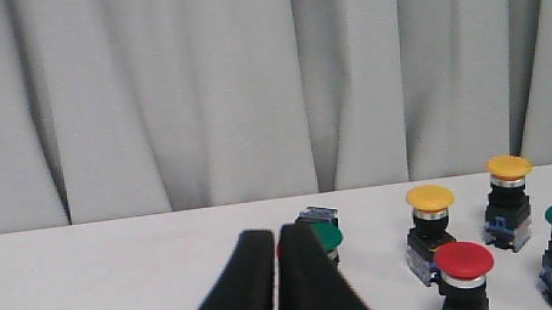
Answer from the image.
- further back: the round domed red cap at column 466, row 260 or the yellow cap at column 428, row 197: the yellow cap
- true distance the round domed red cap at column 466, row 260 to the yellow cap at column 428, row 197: 92 millimetres
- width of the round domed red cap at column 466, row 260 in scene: 38 millimetres
